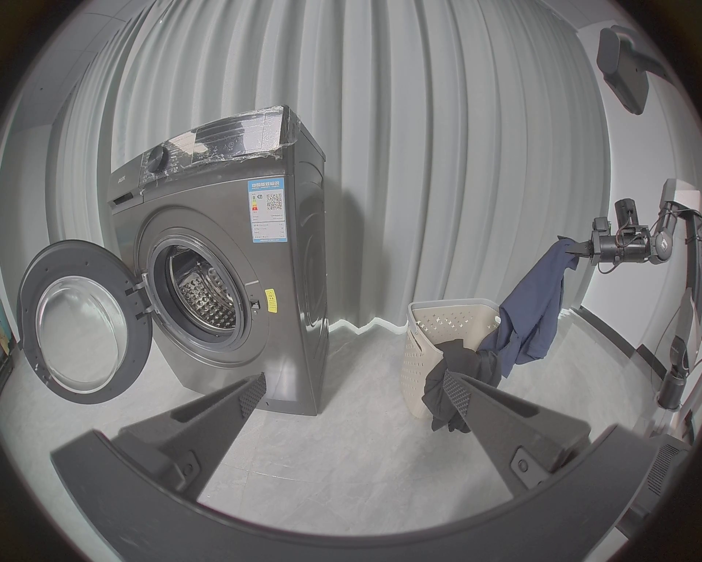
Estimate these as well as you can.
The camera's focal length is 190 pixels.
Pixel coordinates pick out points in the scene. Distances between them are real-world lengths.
Tell me how far it is between the point at (327, 240) and the point at (472, 250). Reply in plain English. Around 758 millimetres.
Of the two, the point at (250, 265) and the point at (235, 350), which is closest to the camera? Reply in plain English. The point at (250, 265) is in front.
How far off is the point at (459, 318) from whoever took this picture? Reply in plain English. 676 millimetres, roughly.
What's the range from the camera to the point at (472, 250)? Reply in plain English. Around 896 millimetres.
